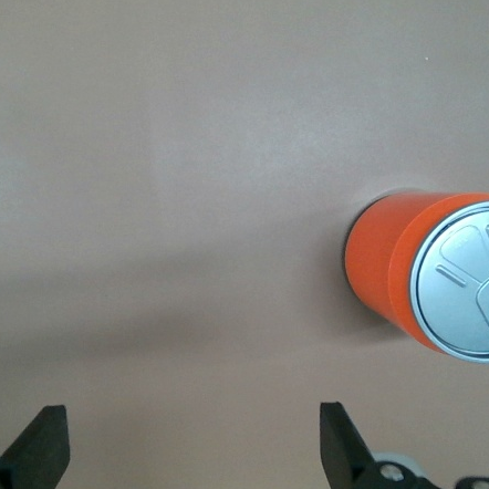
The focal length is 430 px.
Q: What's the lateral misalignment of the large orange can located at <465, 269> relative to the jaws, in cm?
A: Right: 25.3 cm.
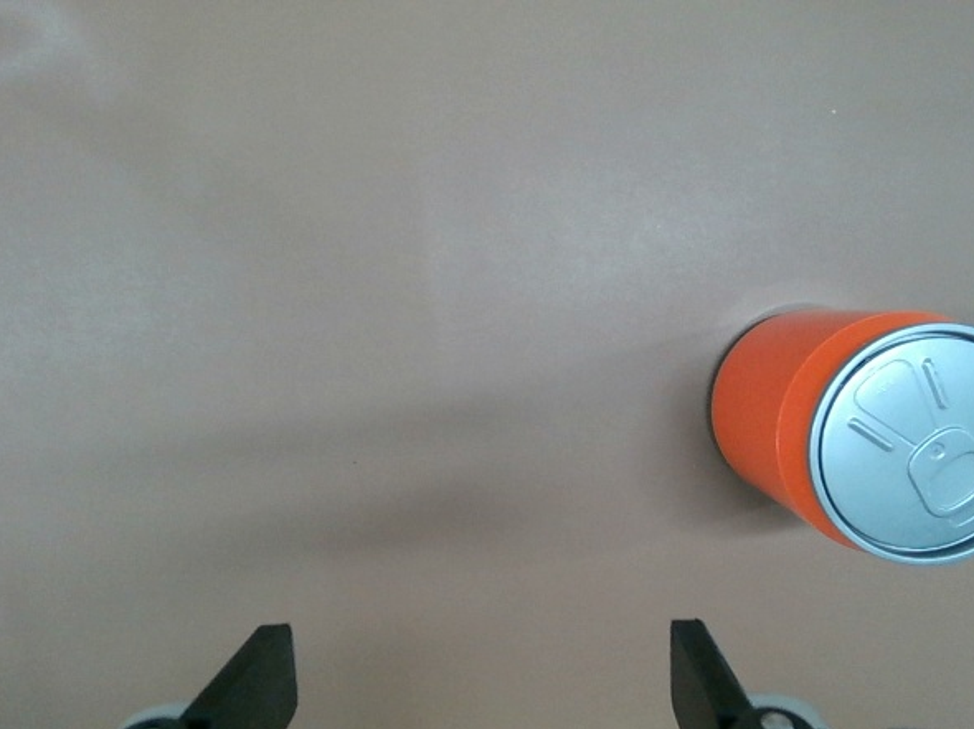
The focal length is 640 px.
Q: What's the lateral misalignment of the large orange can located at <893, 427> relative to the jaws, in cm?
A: Right: 25.8 cm.
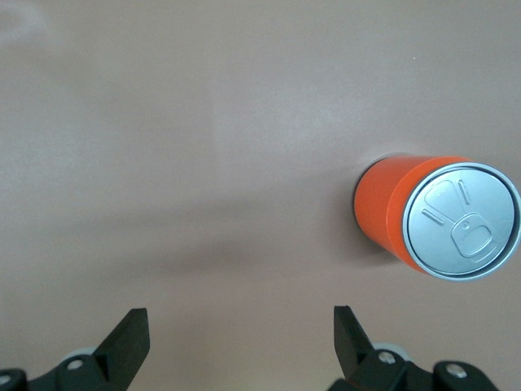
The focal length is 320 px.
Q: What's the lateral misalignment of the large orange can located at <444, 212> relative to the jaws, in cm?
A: Right: 25.8 cm.
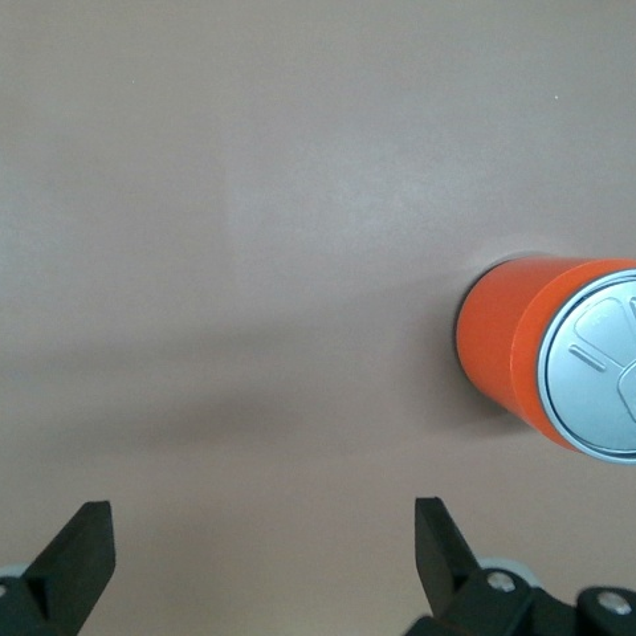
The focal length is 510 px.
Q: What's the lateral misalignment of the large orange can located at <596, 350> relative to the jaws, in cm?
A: Right: 25.8 cm.
